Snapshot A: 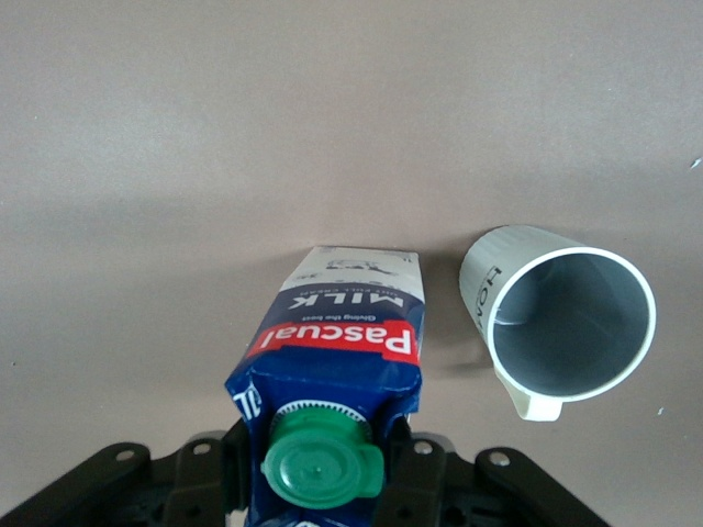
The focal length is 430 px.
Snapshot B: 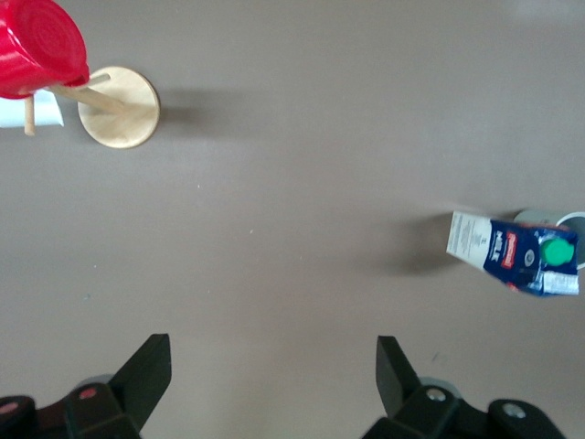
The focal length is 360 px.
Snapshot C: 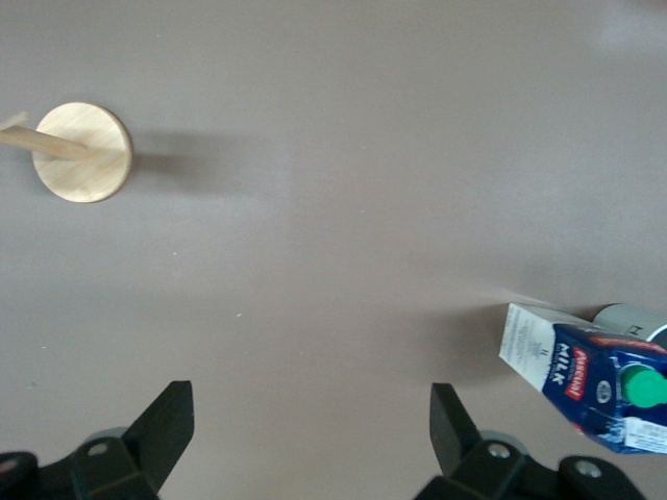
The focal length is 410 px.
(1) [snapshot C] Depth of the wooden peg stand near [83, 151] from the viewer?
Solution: 49.9 cm
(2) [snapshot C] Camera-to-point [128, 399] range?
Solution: 54.1 cm
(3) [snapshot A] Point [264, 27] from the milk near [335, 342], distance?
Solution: 22.8 cm
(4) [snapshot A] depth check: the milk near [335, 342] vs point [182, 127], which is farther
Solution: point [182, 127]
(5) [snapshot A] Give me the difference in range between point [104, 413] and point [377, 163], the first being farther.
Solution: 6.1 cm
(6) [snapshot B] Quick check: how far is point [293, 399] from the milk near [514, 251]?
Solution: 44.6 cm
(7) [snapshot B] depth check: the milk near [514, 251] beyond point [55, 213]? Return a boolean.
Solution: false
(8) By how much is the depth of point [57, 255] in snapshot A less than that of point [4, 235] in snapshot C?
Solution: 21.3 cm
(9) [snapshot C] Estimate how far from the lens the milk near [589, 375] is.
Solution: 34.2 cm
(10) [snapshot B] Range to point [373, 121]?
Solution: 57.5 cm
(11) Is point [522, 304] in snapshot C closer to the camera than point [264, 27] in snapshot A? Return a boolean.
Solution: false
